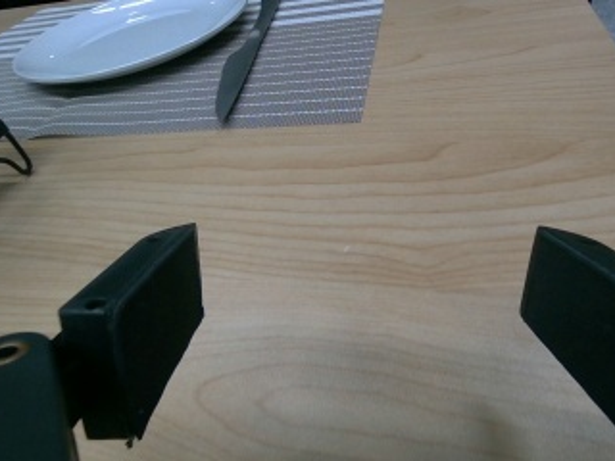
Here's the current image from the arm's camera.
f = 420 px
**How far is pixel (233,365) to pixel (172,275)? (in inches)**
2.5 in

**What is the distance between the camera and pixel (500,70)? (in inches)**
9.1 in

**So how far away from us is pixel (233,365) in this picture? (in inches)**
5.4 in

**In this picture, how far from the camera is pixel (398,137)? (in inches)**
8.1 in

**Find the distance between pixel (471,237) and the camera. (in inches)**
6.1 in

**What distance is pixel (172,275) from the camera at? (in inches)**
3.3 in

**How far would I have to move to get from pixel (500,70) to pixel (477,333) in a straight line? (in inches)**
6.7 in

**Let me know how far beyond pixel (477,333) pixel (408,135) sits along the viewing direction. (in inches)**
3.0 in

